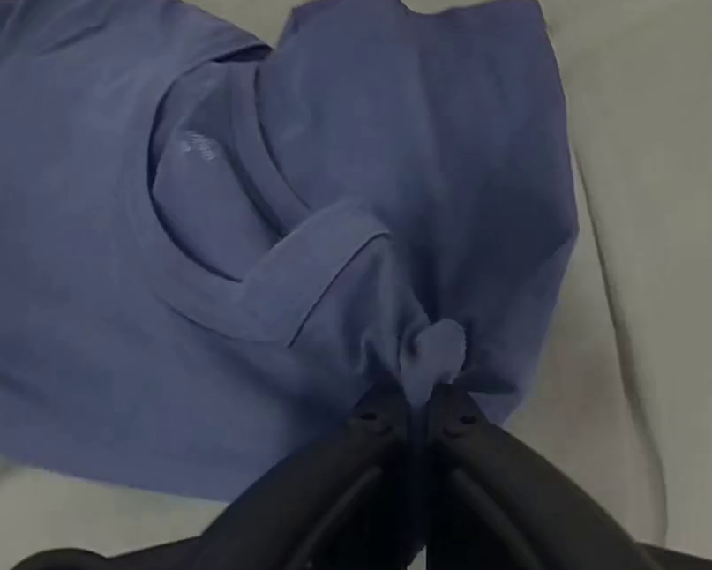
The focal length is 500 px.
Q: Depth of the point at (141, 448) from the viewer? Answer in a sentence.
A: The distance from the camera to the point at (141, 448) is 16.8 cm.
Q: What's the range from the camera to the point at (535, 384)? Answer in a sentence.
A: The camera sees the point at (535, 384) at a depth of 16.5 cm.
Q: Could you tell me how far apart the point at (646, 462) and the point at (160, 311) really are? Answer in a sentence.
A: The distance from the point at (646, 462) to the point at (160, 311) is 17.9 cm.
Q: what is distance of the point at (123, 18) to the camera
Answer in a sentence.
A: The camera sees the point at (123, 18) at a depth of 26.5 cm.
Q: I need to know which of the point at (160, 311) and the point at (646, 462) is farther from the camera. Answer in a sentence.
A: For the point at (160, 311) versus the point at (646, 462), the deeper object is the point at (160, 311).
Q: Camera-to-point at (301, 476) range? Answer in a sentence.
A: The point at (301, 476) is at a depth of 8.2 cm.
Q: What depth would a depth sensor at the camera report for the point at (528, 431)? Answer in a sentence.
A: The estimated depth of the point at (528, 431) from the camera is 15.9 cm.
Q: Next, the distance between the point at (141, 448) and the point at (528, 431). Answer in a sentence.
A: The real-world distance between the point at (141, 448) and the point at (528, 431) is approximately 13.3 cm.
